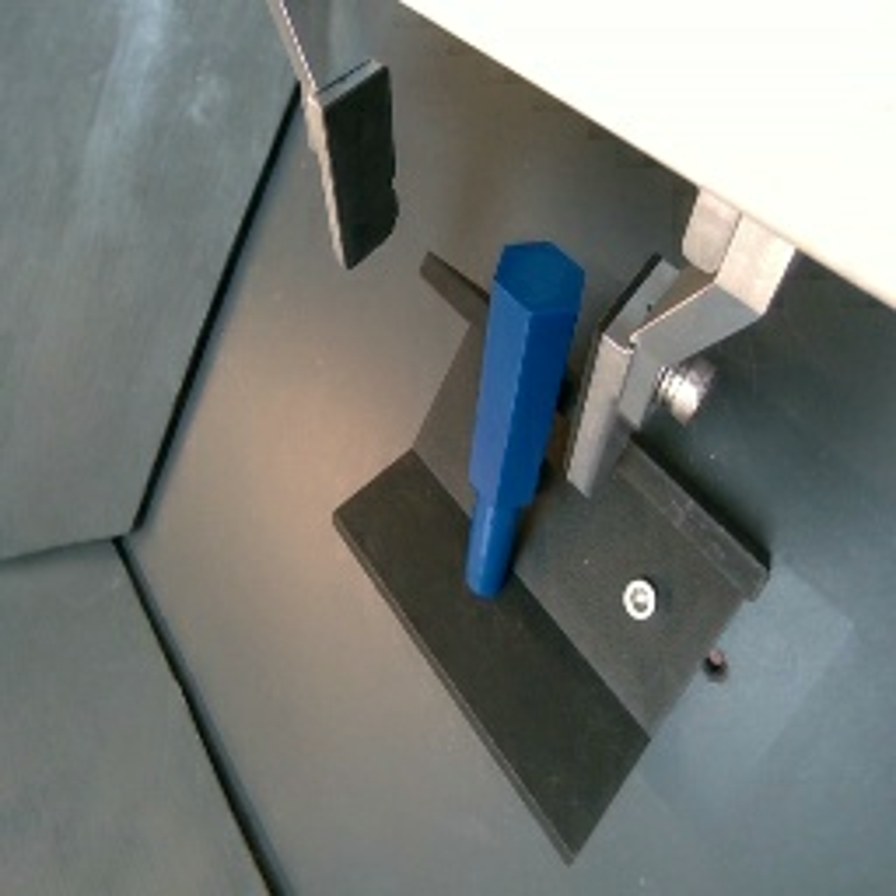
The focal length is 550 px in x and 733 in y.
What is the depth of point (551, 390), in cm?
13.3
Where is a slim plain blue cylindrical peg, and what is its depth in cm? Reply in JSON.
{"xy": [537, 295], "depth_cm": 12.1}
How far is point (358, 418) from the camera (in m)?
0.254
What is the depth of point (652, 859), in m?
0.179
